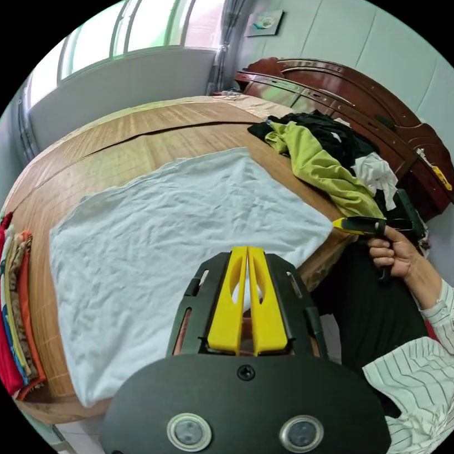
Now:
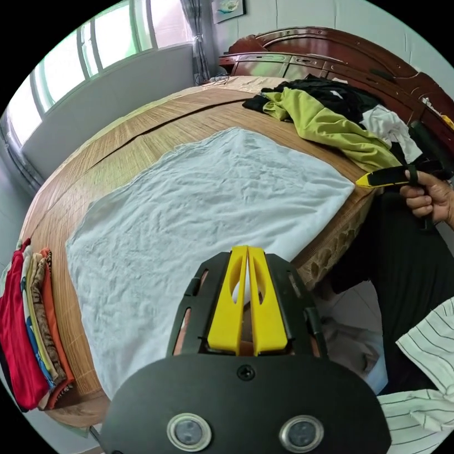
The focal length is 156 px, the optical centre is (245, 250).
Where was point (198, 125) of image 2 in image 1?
[202, 140]
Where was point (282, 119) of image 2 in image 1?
[280, 153]
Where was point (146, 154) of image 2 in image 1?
[146, 157]
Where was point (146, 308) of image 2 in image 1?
[127, 319]
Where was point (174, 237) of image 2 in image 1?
[163, 254]
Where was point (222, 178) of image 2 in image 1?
[216, 204]
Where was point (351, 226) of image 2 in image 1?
[324, 266]
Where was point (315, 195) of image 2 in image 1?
[297, 234]
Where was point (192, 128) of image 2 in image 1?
[196, 142]
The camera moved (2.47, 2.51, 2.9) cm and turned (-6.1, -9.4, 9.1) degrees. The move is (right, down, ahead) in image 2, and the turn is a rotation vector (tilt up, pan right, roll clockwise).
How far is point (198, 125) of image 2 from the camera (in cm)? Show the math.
Match in image 1: (202, 140)
Lens distortion: too large to triangulate
Depth ≈ 57.9 cm
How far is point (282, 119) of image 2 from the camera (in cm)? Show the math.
Match in image 1: (280, 153)
Lens distortion: too large to triangulate
Depth ≈ 57.2 cm
